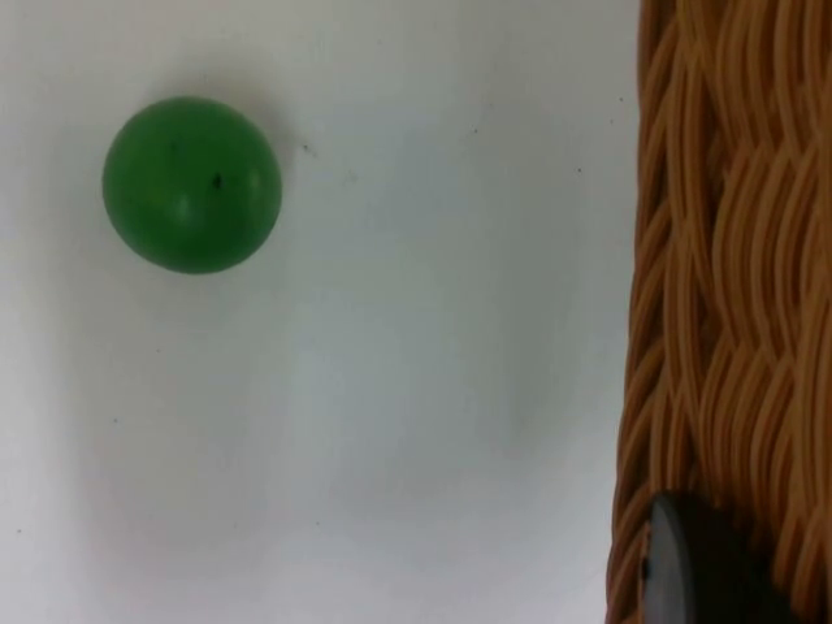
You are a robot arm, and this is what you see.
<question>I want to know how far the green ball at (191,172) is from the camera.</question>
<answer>0.191 m</answer>
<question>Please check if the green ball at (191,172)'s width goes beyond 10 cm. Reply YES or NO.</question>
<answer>NO</answer>
